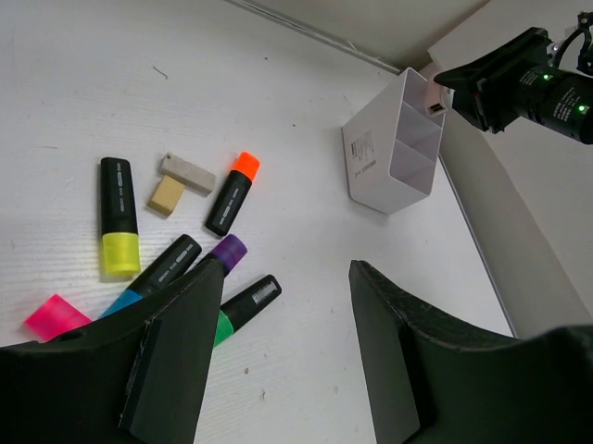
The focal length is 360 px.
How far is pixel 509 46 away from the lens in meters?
0.424

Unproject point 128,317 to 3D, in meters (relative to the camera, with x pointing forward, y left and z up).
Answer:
(0.086, 0.041, -0.022)

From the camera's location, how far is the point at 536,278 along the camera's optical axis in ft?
2.334

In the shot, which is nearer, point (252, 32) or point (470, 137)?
point (252, 32)

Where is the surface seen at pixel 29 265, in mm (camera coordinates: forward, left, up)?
(255, 192, -28)

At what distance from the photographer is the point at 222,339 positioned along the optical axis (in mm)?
314

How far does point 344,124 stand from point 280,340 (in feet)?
1.216

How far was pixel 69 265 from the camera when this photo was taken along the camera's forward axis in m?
0.271

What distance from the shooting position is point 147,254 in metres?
0.311

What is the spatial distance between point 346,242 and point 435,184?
333 mm

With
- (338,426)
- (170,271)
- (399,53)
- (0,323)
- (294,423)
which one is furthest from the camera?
(399,53)

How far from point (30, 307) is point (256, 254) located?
0.197 meters

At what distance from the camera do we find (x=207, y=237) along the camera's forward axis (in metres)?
0.353

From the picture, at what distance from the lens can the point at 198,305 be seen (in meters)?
0.114

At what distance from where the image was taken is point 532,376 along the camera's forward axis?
38mm

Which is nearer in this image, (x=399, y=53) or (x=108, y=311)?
(x=108, y=311)

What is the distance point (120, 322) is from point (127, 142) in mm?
299

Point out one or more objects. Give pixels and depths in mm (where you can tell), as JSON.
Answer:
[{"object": "green marker", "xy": [242, 307], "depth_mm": 334}, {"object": "organiser", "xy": [394, 153], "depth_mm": 492}, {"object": "purple marker", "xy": [220, 255]}, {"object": "pink marker", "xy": [51, 314], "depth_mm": 240}, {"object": "back wall", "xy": [372, 14], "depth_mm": 689}, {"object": "yellow marker", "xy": [118, 217], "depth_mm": 291}]
